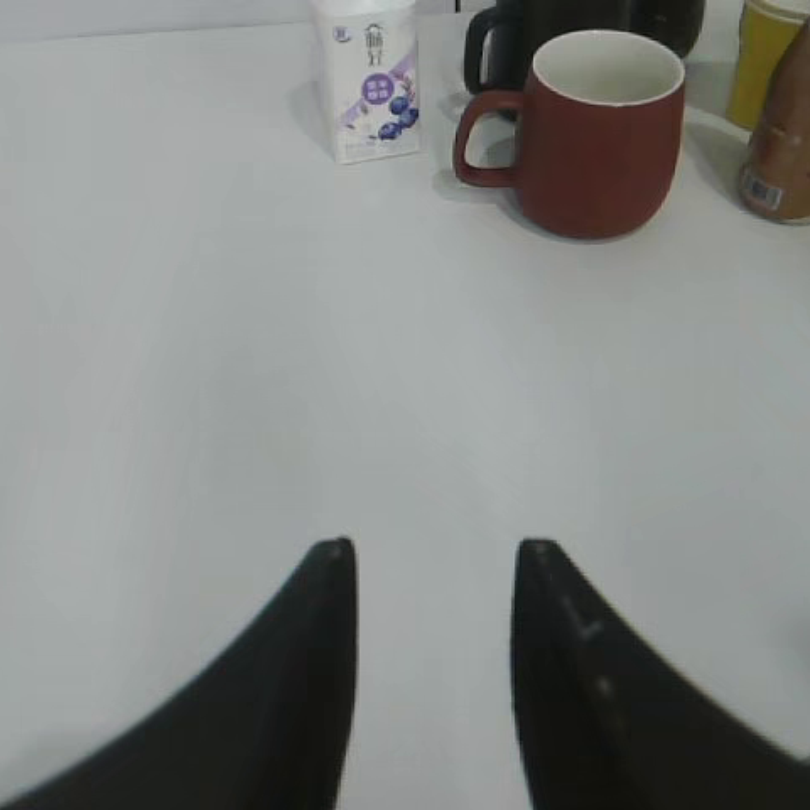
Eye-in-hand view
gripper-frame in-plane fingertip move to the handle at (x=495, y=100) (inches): right 1.4, up 2.1
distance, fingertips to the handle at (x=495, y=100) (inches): 14.5
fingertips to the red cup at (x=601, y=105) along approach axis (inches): 12.2
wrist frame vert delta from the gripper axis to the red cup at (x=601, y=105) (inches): up 2.1
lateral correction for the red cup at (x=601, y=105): right
